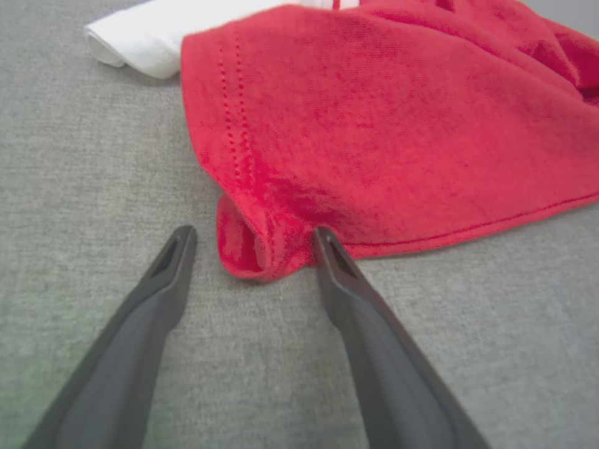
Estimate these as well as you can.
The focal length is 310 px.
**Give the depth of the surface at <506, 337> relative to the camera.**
110mm

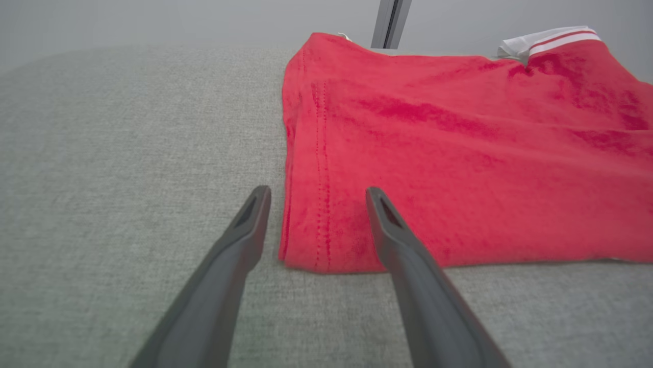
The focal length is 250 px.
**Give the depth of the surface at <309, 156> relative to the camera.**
138mm

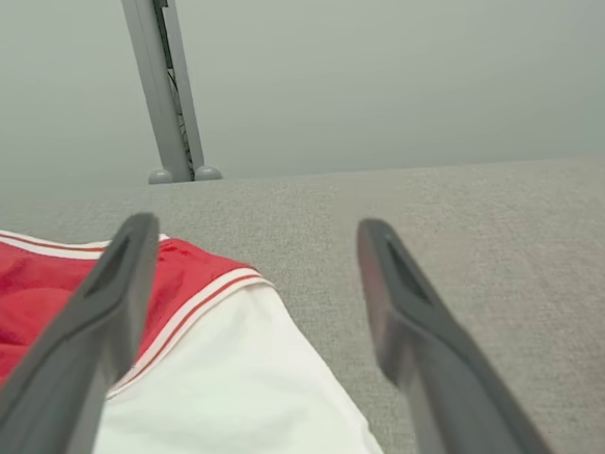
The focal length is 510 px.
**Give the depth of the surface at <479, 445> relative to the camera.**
65mm

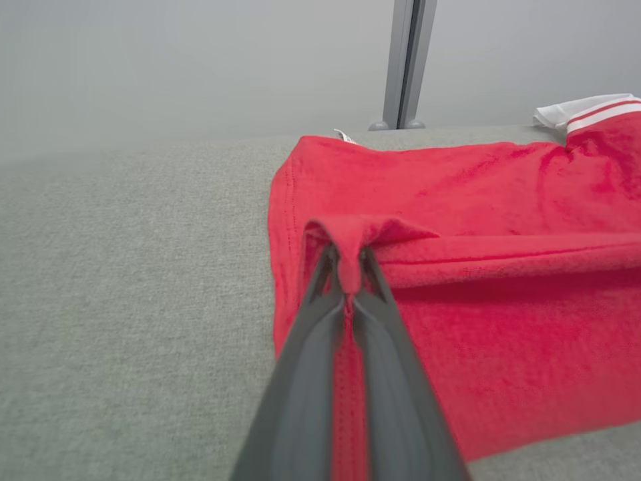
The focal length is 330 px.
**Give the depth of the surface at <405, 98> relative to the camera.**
579mm

